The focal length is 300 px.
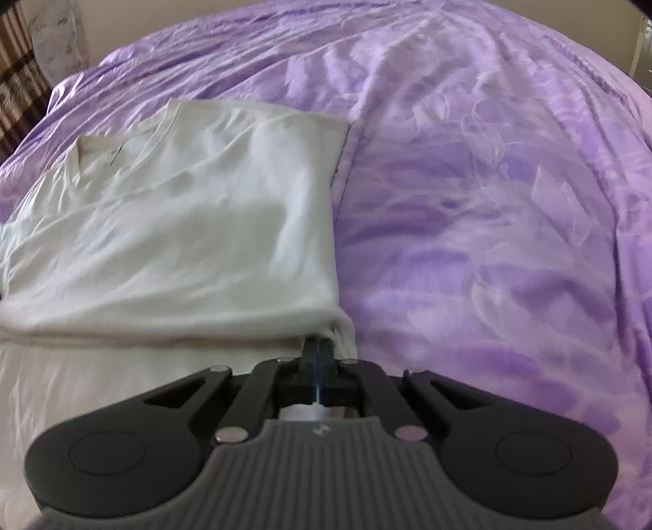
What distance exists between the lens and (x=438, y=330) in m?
0.14

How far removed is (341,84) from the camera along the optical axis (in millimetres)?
285

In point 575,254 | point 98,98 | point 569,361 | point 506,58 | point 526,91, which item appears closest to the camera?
point 569,361

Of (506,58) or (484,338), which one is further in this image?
(506,58)

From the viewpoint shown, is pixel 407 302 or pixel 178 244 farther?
pixel 178 244

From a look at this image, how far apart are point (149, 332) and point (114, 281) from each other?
6.3 cm

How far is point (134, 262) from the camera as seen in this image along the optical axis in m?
0.19

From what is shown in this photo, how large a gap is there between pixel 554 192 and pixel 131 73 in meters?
0.73

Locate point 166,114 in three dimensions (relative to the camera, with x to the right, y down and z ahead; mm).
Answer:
(-181, -184, 284)

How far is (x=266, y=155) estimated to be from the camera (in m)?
0.23

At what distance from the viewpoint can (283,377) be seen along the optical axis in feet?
0.30

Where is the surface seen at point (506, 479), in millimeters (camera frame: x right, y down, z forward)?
(33, 37, 38)

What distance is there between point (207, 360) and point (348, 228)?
0.391 ft

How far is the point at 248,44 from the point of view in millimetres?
438

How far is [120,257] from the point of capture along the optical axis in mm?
194

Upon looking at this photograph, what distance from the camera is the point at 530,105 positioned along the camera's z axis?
0.24 metres

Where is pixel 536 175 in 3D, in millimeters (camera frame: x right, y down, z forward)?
(172, -79, 194)

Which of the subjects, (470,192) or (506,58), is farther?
(506,58)

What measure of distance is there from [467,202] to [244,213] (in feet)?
0.50

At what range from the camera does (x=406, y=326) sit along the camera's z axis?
6.01 inches

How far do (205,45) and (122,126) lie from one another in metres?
0.34

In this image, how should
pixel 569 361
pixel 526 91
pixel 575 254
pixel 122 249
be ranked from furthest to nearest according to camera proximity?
pixel 526 91, pixel 122 249, pixel 575 254, pixel 569 361

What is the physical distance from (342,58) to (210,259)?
1.043 feet
